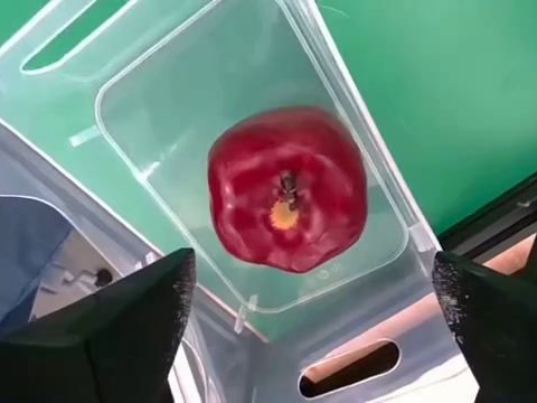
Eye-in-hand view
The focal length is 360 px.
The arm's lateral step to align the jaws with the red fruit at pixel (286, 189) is 0.4 inches to the left.
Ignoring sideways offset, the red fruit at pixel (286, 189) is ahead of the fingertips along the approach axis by 1.0 inches.
